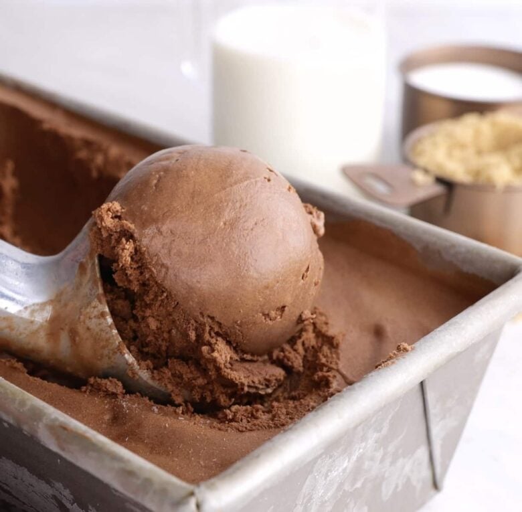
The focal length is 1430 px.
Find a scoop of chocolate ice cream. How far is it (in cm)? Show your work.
Position in the image: (209, 268)
Edge pixels: (185, 146), (235, 399)
Size in pixels = √((235 − 185)² + (399 − 146)²) = 258 px
Real size ≈ 7.0 cm
Depth = focal length × real size ÷ size in pixels = 1430 × 7.0 ÷ 258 = 38.8 cm
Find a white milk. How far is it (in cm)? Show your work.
Position in the image: (300, 88)
Edge pixels: (221, 19), (378, 156)
Size in pixels = √((378 − 221)² + (156 − 19)²) = 208 px
Real size ≈ 8.1 cm
Depth = focal length × real size ÷ size in pixels = 1430 × 8.1 ÷ 208 = 55.7 cm
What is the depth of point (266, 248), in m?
0.387
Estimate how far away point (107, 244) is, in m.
0.391
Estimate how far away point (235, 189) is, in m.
0.390
